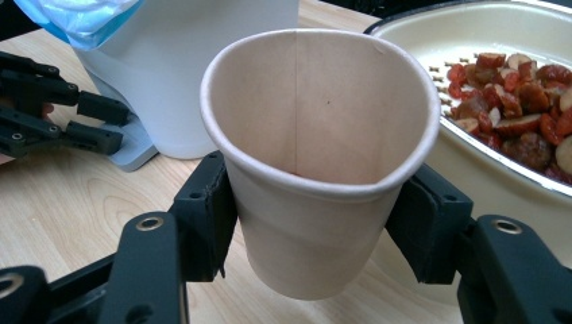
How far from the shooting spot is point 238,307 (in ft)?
0.607

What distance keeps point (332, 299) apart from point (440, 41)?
17.7 centimetres

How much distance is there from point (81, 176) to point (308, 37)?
25.7 cm

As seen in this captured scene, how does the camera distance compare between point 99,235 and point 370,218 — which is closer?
point 370,218

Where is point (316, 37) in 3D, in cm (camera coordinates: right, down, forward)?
(1.0, -3.9, 9.3)

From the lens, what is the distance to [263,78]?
96 millimetres

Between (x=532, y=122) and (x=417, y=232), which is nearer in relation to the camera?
(x=417, y=232)

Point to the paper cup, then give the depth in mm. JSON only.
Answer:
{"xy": [317, 155], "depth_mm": 131}

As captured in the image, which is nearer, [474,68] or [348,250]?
[348,250]

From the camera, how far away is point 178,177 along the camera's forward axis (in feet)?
0.841

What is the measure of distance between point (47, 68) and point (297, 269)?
288 mm

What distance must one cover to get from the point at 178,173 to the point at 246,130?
18.2 cm

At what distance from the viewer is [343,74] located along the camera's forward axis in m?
0.097

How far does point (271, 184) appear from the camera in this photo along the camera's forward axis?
0.060m

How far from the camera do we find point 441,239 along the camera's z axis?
0.241 ft

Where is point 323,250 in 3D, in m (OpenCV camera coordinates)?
(0.010, 0.023, 0.075)

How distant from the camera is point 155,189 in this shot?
0.814 ft

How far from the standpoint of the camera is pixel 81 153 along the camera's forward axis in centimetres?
27.9
